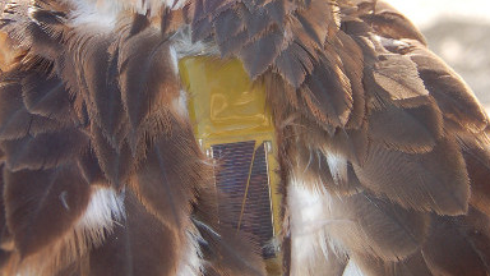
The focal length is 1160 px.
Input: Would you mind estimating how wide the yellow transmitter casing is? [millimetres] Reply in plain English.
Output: Edge to edge, the yellow transmitter casing spans 20 mm.
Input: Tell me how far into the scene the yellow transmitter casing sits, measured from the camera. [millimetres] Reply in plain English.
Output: From the viewpoint of this photo, the yellow transmitter casing is 324 mm away.
